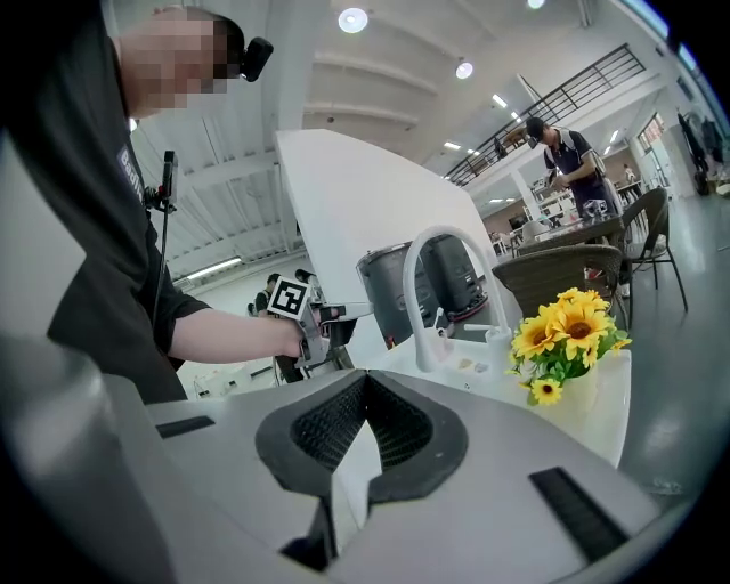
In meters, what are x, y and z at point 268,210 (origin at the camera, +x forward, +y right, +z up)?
(2.526, -1.663, 1.290)

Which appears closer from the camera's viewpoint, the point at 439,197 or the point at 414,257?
the point at 414,257

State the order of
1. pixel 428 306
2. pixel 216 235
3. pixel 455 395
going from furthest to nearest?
pixel 216 235 > pixel 428 306 > pixel 455 395

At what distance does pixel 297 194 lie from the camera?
1150mm

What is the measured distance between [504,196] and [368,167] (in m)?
5.00

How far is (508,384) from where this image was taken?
0.28 metres

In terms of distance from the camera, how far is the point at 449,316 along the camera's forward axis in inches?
72.68

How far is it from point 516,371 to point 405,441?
266 mm

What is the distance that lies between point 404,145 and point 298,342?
5395mm

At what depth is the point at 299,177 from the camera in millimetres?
1177

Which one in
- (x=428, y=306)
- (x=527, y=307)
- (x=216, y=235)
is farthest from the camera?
(x=216, y=235)

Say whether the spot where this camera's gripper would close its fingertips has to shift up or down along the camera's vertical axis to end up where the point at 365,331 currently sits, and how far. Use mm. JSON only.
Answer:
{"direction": "down", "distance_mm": 262}

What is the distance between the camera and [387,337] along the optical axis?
1.54m

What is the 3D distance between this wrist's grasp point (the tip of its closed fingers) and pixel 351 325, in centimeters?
25.0

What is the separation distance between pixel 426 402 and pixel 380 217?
238.9cm

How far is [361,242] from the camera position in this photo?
2.01 meters

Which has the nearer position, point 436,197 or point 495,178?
point 436,197

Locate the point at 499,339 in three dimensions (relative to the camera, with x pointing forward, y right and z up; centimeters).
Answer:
(28.6, 26.1, -10.4)

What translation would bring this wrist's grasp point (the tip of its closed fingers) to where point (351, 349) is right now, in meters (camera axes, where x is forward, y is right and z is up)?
(1.081, -0.106, -0.394)

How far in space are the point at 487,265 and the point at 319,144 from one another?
9.645 ft

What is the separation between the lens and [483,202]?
4.95 meters

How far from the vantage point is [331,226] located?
1219mm

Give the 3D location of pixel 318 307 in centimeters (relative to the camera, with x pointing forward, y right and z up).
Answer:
(30.5, -8.9, -3.7)

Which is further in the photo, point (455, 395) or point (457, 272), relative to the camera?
point (457, 272)

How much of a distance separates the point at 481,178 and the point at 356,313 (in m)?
6.31

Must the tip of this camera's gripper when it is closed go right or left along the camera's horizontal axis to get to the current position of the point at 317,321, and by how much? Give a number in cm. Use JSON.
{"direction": "left", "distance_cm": 8.3}

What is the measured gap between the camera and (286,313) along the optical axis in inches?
10.90
